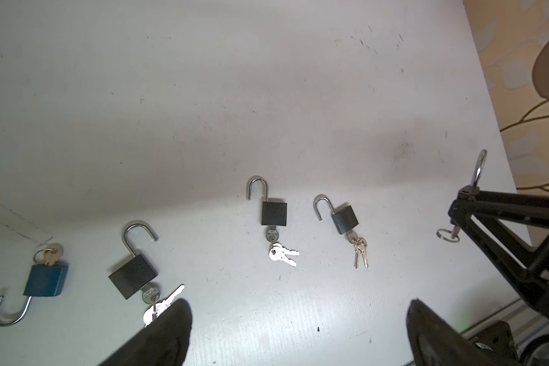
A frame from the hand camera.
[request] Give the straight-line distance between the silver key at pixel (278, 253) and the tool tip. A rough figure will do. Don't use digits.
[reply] Nineteen centimetres
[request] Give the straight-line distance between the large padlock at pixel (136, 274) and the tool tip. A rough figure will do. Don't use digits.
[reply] Twenty-one centimetres
